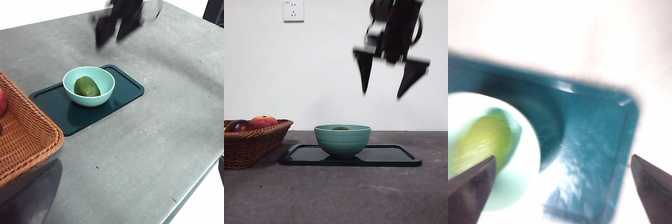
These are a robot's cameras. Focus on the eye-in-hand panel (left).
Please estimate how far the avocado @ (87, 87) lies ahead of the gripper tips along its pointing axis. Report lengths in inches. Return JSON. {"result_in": 15.7}
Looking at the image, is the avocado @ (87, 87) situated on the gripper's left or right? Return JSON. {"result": "left"}
